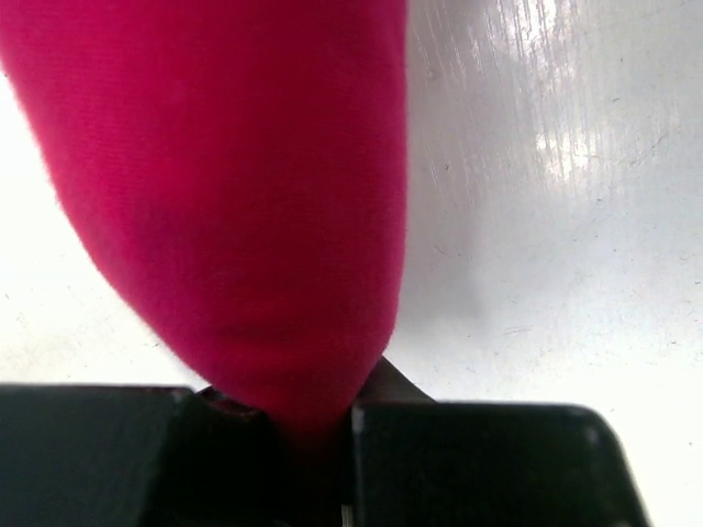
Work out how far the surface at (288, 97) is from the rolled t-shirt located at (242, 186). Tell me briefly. Around 18 mm.
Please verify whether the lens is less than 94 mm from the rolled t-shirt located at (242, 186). yep
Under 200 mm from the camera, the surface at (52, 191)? yep
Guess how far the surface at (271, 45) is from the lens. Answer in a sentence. The camera is 75 mm from the surface at (271, 45).
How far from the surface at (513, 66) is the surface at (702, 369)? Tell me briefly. About 126 mm.
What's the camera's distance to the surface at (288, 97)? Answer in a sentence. I'd estimate 76 mm.
